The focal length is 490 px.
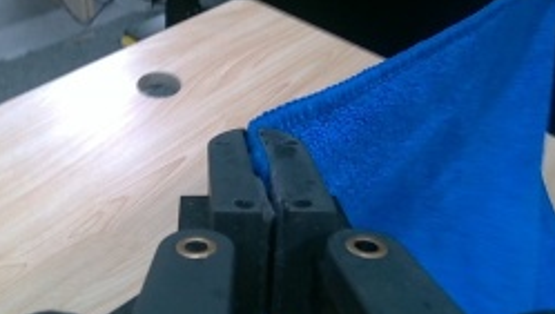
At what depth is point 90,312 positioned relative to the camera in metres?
0.327

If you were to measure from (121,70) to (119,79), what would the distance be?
0.017 metres

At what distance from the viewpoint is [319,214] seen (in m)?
0.080

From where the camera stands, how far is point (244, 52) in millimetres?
606

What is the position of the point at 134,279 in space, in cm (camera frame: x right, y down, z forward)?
(-10.7, 9.2, 35.3)

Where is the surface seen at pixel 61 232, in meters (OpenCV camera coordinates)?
(-0.173, 0.061, 0.368)

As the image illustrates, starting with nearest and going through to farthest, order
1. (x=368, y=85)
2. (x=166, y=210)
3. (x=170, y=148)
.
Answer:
1. (x=368, y=85)
2. (x=166, y=210)
3. (x=170, y=148)

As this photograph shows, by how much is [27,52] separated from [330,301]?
1.682m

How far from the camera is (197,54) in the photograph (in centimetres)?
58.5

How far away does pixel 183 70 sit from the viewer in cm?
55.7

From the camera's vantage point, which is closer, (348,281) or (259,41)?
(348,281)

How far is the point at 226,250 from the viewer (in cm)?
7.1

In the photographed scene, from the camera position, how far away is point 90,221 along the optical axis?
38.2 centimetres

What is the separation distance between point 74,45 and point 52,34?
0.106 metres

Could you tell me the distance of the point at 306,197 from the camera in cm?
8.4

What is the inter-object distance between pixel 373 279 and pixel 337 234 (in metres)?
0.011

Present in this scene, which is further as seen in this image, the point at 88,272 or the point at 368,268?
the point at 88,272

